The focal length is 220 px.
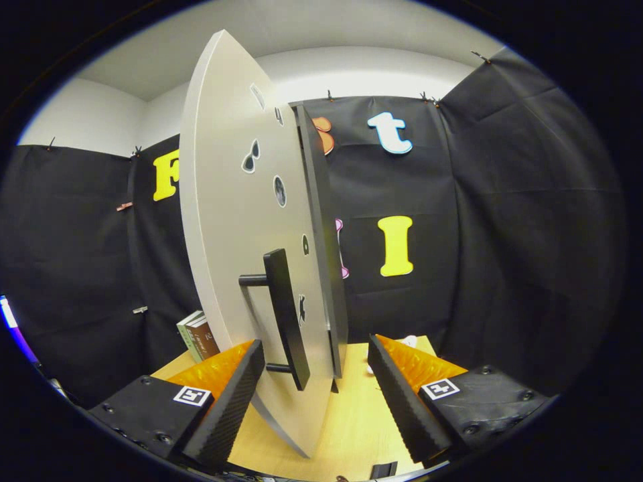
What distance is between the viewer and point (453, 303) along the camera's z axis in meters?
0.95

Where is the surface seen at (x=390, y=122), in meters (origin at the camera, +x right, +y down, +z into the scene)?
(0.345, -0.672, 0.899)

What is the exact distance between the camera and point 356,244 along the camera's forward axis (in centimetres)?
95.2

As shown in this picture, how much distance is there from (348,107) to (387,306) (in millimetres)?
1139

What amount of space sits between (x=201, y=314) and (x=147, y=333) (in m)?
0.63

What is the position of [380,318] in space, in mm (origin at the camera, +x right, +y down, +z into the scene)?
(285, 427, 970)

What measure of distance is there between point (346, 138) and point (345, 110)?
20.3cm

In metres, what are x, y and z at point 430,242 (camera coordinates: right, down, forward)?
(0.505, 0.004, 0.933)

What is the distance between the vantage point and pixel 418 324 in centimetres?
96.2

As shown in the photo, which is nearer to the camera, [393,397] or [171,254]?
[393,397]

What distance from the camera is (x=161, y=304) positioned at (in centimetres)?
94.2

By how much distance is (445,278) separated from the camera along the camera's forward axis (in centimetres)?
93.9

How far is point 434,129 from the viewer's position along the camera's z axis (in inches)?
34.63

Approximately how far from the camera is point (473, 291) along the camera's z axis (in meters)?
0.86

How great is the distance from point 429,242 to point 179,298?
1.29 m

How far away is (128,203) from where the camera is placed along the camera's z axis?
893 mm

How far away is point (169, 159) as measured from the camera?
88.1 cm

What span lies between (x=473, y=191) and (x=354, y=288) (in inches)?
30.89

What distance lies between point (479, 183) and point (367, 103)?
2.314ft

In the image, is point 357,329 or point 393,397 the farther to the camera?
point 357,329
